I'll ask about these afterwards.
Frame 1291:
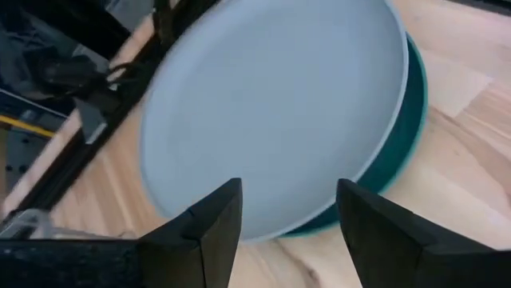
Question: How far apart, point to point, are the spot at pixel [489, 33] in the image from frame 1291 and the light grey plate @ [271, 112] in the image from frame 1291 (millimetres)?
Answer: 204 millimetres

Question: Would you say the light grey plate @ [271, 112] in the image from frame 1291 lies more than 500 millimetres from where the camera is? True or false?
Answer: false

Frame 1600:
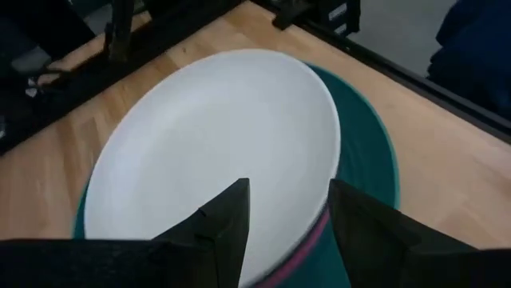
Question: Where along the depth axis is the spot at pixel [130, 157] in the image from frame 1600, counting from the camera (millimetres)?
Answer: 227 millimetres

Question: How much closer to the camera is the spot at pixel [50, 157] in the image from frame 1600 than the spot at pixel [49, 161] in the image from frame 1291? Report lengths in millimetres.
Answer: 223 millimetres

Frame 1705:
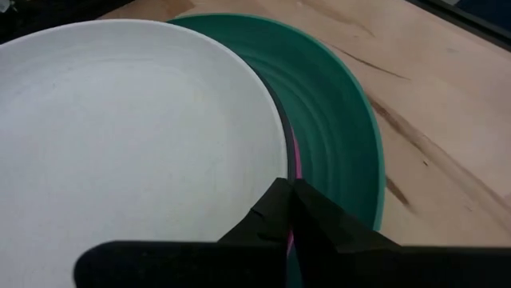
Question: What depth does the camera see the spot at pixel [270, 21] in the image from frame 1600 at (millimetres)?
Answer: 366 millimetres

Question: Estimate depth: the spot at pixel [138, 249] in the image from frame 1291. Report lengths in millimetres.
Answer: 36 millimetres

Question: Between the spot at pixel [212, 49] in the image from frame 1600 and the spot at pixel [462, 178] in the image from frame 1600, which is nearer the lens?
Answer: the spot at pixel [462, 178] in the image from frame 1600

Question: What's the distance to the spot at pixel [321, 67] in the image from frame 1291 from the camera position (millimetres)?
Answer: 248 millimetres

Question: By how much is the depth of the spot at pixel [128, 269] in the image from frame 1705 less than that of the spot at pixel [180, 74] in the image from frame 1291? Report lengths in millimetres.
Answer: 283 millimetres

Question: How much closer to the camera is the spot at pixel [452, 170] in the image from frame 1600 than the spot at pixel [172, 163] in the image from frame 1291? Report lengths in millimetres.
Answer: 84 millimetres

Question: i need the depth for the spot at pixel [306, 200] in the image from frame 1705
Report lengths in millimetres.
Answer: 82 millimetres

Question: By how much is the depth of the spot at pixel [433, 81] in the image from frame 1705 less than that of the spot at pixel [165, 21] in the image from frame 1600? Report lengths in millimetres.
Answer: 228 millimetres

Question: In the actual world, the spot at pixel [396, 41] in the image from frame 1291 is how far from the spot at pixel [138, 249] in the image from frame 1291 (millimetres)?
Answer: 222 millimetres

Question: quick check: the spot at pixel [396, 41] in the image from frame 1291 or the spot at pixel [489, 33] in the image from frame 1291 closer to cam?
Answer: the spot at pixel [396, 41] in the image from frame 1291

